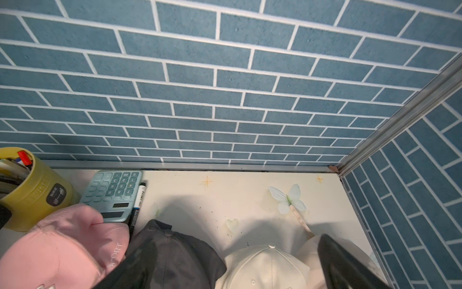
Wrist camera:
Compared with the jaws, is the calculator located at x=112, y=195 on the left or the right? left
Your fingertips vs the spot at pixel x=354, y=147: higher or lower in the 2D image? lower
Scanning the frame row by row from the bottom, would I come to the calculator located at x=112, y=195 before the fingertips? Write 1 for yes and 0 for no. 0
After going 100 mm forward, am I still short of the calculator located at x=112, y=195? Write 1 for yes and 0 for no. 1
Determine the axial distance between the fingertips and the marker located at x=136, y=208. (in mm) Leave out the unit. 240
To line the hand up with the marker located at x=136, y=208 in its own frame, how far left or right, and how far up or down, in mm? 247 to the left and 218 down
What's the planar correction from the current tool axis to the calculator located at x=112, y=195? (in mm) 308 to the left and 190 down
